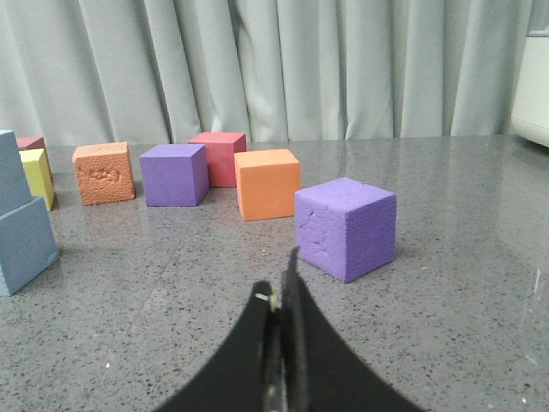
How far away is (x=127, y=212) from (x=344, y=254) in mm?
272

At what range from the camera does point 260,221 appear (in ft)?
1.43

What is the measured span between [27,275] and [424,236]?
13.37 inches

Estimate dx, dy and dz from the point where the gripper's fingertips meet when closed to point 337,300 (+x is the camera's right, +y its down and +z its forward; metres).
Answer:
(0.044, 0.042, 0.183)

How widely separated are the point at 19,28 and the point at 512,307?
32.52 inches

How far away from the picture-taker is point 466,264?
33.9cm

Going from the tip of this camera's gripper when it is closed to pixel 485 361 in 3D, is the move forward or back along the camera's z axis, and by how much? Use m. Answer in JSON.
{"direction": "forward", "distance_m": 0.123}

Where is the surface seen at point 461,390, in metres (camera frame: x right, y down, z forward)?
(0.098, 0.101, 0.221)

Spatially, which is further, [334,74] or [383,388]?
[334,74]

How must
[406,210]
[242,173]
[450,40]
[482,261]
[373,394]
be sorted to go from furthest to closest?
[450,40] > [406,210] > [242,173] > [482,261] > [373,394]

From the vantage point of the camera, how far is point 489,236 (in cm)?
38.5

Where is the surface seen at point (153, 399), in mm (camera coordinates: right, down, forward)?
(-62, 107, 224)

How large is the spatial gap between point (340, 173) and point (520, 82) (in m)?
0.32

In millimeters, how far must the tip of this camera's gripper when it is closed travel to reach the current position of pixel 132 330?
197

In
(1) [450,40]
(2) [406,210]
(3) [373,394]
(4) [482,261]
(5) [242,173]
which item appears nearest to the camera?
(3) [373,394]

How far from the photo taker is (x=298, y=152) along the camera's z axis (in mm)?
699

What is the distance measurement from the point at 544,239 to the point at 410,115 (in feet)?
1.38

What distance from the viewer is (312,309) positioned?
0.09m

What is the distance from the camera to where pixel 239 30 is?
2.416 feet

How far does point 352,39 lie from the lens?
708mm

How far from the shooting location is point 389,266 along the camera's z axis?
1.118ft

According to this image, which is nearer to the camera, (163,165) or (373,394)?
(373,394)

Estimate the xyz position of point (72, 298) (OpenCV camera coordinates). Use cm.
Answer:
(-14.9, 7.6, 31.8)

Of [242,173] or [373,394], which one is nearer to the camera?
[373,394]

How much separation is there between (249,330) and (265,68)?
696 millimetres

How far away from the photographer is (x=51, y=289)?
0.33 metres

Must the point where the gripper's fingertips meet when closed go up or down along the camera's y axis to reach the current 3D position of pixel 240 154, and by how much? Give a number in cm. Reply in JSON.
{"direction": "up", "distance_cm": 7.8}
